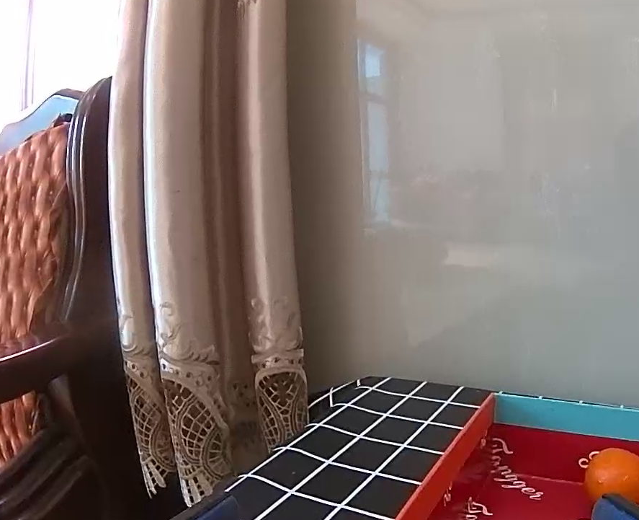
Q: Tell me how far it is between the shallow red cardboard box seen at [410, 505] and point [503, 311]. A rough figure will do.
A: 35 centimetres.
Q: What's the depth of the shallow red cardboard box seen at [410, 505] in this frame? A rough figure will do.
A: 21 centimetres.
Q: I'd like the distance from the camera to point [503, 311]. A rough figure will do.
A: 53 centimetres.
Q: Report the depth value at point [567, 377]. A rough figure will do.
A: 49 centimetres.
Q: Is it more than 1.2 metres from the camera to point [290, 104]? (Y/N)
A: N.
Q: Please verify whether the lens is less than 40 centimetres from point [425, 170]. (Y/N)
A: N.
